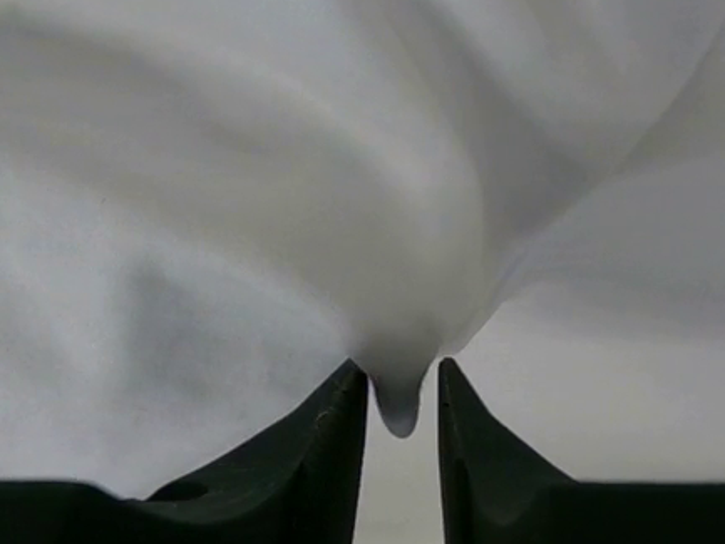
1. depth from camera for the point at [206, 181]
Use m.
0.178
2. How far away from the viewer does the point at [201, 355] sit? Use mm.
224
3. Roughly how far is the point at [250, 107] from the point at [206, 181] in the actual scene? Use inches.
1.1
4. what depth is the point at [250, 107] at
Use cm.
16.0
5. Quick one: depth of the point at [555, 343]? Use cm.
19.0
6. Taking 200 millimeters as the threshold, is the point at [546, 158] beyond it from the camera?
No
